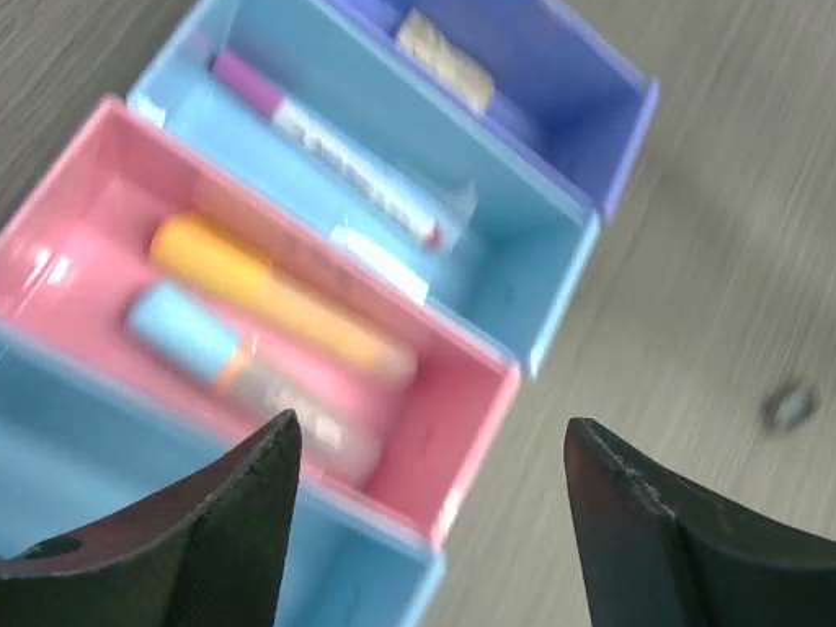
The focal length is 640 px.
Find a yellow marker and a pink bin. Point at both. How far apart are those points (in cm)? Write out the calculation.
Yellow marker: at (193, 250), depth ≈ 24.7 cm
Pink bin: at (62, 275), depth ≈ 24.3 cm
Difference in the image plane ≈ 5.0 cm
Depth difference = 24.7 - 24.3 = 0.4 cm
Distance = √(difference in the image plane² + depth difference²) = √(5.0² + 0.4²) = 5.0 cm
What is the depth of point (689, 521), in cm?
8.5
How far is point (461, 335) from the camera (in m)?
0.24
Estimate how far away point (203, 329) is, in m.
0.25
